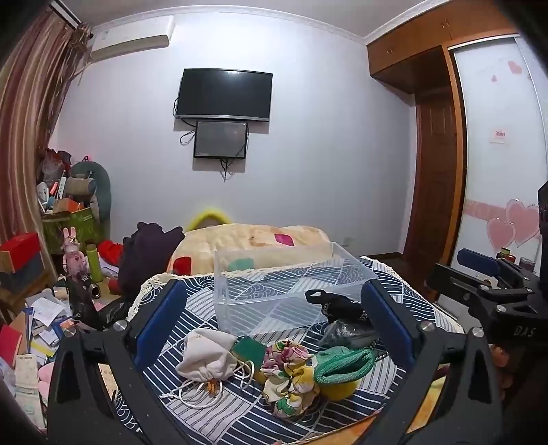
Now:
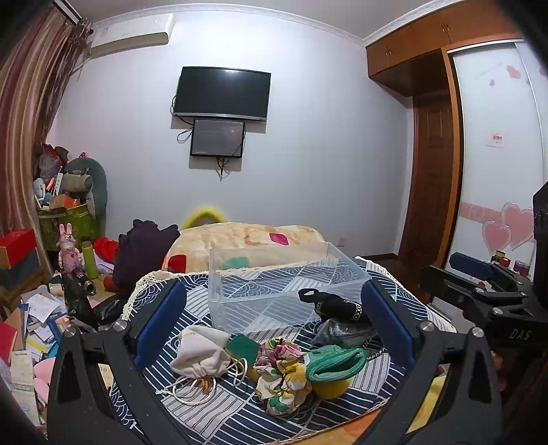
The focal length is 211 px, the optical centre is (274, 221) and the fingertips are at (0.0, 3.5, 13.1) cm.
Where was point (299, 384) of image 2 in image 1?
[307, 386]
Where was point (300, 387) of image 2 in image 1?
[308, 390]
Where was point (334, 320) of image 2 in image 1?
[341, 321]
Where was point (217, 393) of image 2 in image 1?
[223, 396]
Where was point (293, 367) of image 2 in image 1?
[301, 369]
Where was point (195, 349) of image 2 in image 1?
[201, 352]
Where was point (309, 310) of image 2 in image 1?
[315, 311]
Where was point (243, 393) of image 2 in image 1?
[250, 396]
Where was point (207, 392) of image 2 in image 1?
[213, 395]
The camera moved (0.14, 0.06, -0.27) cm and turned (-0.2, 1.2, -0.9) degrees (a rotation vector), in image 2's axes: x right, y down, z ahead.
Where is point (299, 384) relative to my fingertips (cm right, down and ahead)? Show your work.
Match in image 1: (307, 386)
Lens distortion: too large to triangulate
Depth ≈ 14.7 cm
Right of the camera ≈ 2.2 cm
Down from the camera ≈ 14.7 cm
From the fingertips = (right, down, depth) - fingertips = (2.2, 14.7, 14.7) - (0.0, 3.5, 13.1) = (2.2, 11.2, 1.6) cm
Between the fingers? no
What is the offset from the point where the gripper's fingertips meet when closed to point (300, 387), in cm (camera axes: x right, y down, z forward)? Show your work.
Match in image 1: (308, 390)
Lens distortion: too large to triangulate
Depth ≈ 14.6 cm
Right of the camera ≈ 2.3 cm
Down from the camera ≈ 15.1 cm
From the fingertips = (right, down, depth) - fingertips = (2.3, 15.1, 14.6) - (0.0, 3.5, 13.1) = (2.3, 11.6, 1.5) cm
Between the fingers? no
